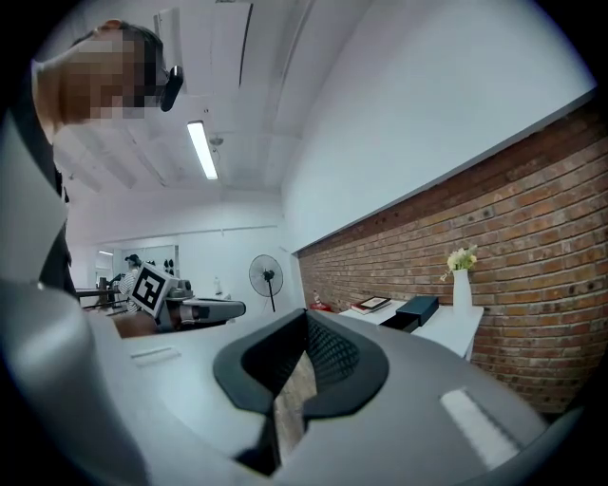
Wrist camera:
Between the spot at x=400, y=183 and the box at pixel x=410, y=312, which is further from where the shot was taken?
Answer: spot at x=400, y=183
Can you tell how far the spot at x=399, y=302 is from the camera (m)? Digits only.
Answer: 0.89
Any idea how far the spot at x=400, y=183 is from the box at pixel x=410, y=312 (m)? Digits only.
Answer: 0.71
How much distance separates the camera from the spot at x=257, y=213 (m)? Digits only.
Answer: 3.32
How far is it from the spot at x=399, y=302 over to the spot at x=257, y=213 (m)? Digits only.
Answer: 3.26
